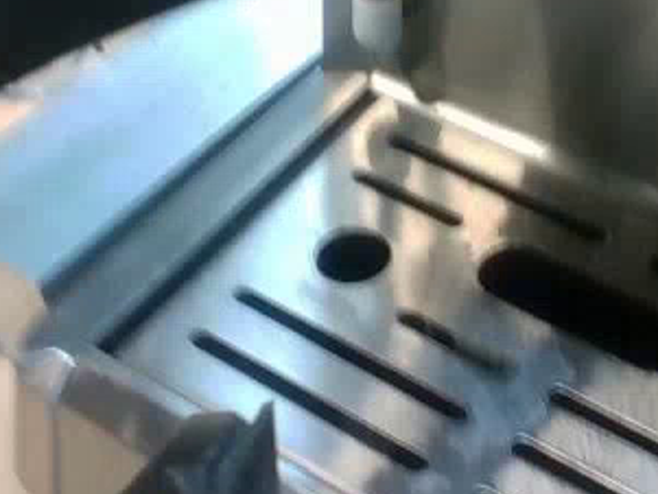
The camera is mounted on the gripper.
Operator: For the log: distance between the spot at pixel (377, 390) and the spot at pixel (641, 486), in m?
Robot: About 0.063 m.
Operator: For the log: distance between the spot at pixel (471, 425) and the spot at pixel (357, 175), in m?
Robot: About 0.084 m.
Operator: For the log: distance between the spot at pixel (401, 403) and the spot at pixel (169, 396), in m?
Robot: About 0.052 m.
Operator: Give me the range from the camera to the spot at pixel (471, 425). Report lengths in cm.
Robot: About 29.6 cm from the camera.
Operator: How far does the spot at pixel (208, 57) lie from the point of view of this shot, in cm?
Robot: That's 40.1 cm.
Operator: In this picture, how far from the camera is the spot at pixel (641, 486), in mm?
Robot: The depth is 282 mm.
